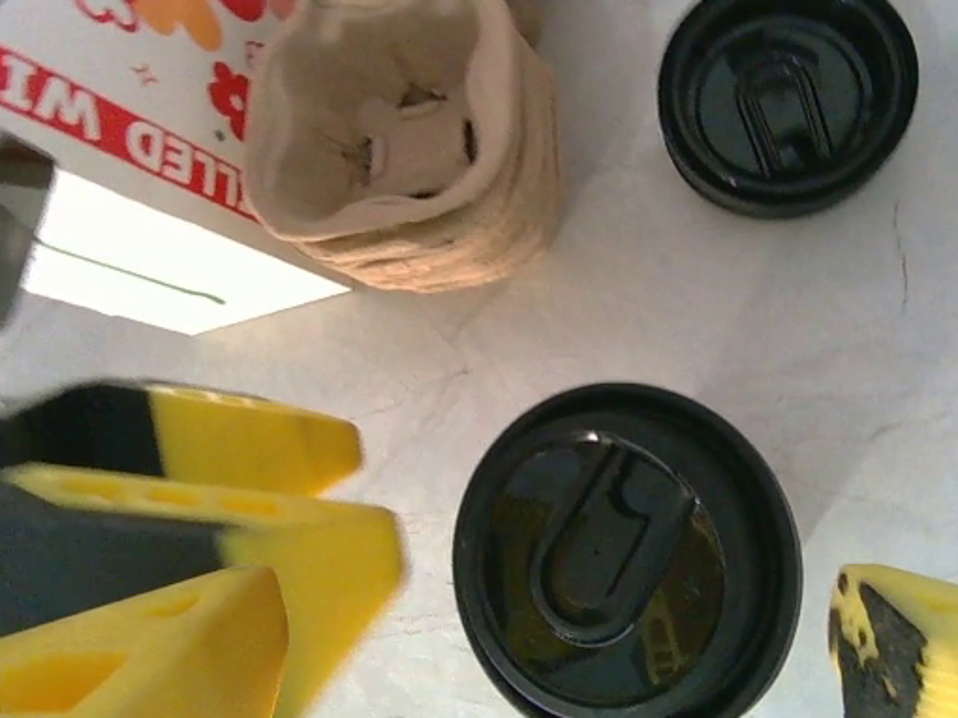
| the takeout coffee @ (624, 564) ahead of fingertips along the gripper's axis (millimeters) | 59 |
| required lateral move for the takeout coffee @ (624, 564) | right |
